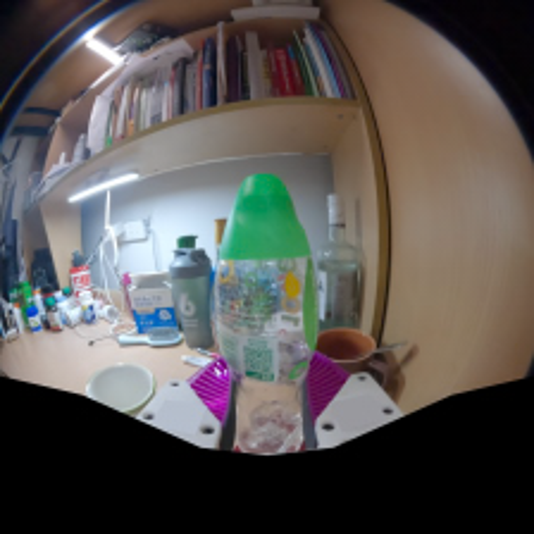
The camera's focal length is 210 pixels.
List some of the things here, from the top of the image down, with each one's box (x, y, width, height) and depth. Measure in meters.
- clear glass bottle: [317, 193, 45, 138]; 0.346 m
- white power socket: [122, 219, 26, 24]; 0.683 m
- gray shaker bottle: [169, 236, 46, 112]; 0.384 m
- brown ceramic mug: [317, 327, 72, 59]; 0.308 m
- white bowl: [86, 362, 69, 50]; 0.190 m

